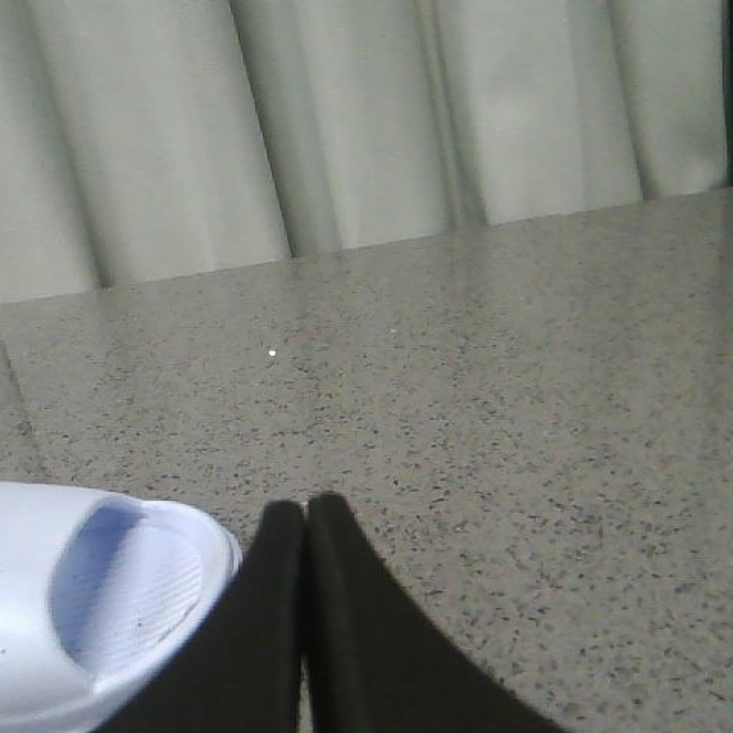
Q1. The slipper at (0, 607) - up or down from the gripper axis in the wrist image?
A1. The answer is down.

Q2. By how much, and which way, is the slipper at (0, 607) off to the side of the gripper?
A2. Should be 81 mm to the left.

